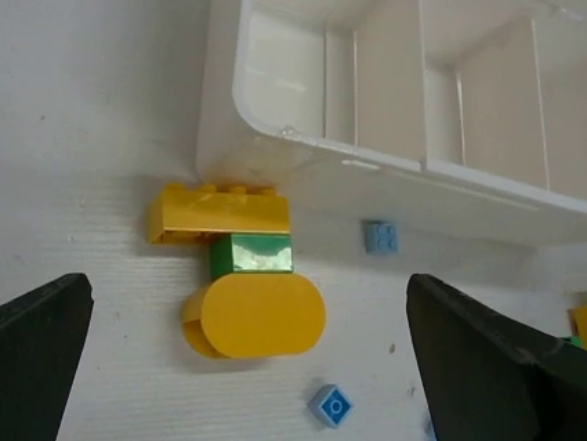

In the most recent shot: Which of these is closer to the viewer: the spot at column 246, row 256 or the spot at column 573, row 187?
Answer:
spot at column 246, row 256
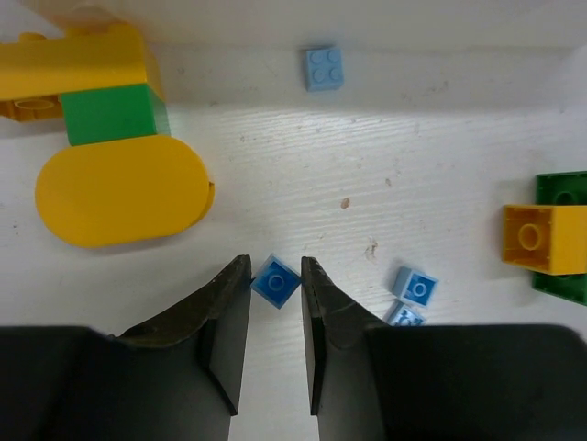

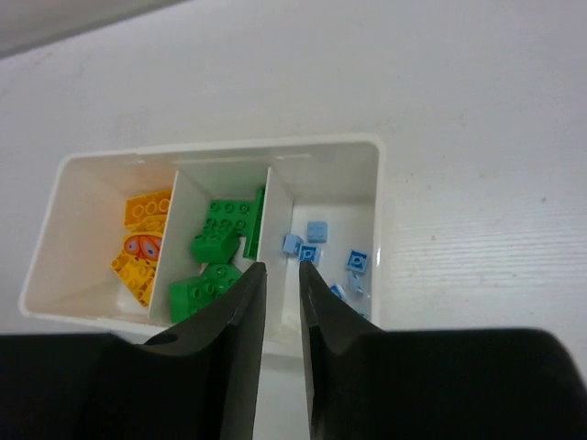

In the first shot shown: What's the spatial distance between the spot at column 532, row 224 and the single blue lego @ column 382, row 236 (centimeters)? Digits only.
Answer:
8.6
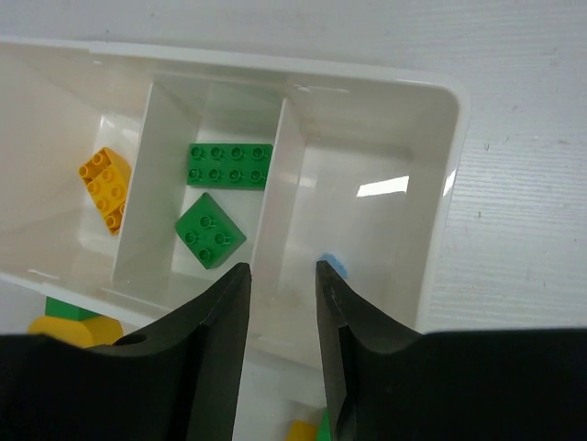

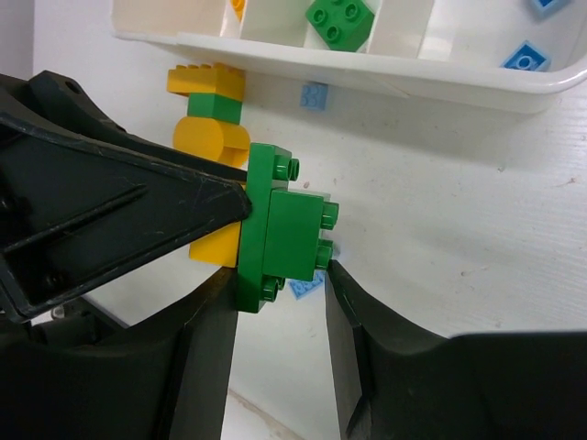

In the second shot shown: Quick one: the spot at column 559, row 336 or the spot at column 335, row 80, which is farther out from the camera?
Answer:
spot at column 335, row 80
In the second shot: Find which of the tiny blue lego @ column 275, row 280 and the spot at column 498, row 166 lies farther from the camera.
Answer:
spot at column 498, row 166
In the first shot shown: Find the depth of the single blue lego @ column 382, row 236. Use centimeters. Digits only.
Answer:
31.7
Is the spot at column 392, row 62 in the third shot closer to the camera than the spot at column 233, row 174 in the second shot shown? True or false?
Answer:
false
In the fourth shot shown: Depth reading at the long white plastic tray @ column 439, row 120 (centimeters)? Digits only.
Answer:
16.9
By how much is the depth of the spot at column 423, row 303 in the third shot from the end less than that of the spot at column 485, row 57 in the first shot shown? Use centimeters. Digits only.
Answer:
7.8
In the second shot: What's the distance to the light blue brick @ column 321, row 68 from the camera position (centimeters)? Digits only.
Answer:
16.3
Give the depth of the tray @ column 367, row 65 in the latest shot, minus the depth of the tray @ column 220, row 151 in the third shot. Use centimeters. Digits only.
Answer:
-13.1
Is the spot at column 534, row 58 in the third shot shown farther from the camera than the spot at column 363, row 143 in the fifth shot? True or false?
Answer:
true
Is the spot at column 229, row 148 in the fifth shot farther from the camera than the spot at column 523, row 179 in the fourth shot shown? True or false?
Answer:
true
